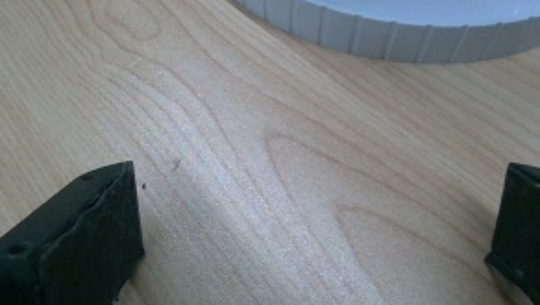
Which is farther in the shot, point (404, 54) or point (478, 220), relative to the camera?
point (404, 54)

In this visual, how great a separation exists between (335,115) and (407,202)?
0.03 metres

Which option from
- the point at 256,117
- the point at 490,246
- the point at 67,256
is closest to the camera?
the point at 67,256

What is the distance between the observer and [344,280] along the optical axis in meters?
0.09

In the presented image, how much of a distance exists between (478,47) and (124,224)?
0.11m

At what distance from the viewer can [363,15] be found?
0.11m

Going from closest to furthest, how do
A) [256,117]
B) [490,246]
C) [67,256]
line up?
[67,256]
[490,246]
[256,117]

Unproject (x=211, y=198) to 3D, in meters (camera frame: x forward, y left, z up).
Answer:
(0.104, 0.015, -0.012)

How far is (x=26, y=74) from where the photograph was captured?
0.13m

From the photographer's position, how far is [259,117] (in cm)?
11.6

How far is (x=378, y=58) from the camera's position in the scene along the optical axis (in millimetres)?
125

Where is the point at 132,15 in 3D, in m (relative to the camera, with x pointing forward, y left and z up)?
(0.137, 0.046, 0.046)

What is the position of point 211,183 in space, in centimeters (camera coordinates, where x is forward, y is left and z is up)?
(10.7, 1.5, -0.8)

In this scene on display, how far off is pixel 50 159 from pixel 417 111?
0.10m

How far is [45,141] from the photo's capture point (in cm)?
11.4

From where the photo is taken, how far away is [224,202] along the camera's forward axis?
0.341 feet

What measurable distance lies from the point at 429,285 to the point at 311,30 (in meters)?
0.08

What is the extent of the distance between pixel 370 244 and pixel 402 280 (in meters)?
0.01

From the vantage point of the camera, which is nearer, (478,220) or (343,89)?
(478,220)

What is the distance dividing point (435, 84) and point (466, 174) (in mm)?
30

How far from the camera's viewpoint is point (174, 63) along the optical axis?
126 mm

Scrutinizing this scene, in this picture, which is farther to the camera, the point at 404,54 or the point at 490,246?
the point at 404,54

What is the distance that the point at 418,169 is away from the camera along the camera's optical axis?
4.19 inches
